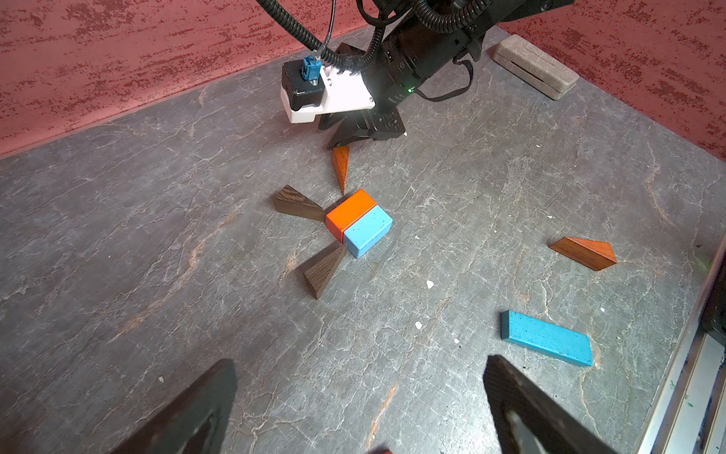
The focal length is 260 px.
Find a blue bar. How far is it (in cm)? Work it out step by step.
Location: (525, 331)
Opposite edges: (542, 353), (552, 324)
Apparent size = sqrt((552 - 542)**2 + (353 - 324)**2) = 31 px
Real size ~ 3.2 cm
Distance = focal length * real size / apparent size = 260 * 3.2 / 31 = 26.8 cm
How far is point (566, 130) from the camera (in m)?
0.470
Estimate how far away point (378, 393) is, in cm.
25.2
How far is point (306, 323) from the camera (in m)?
0.275
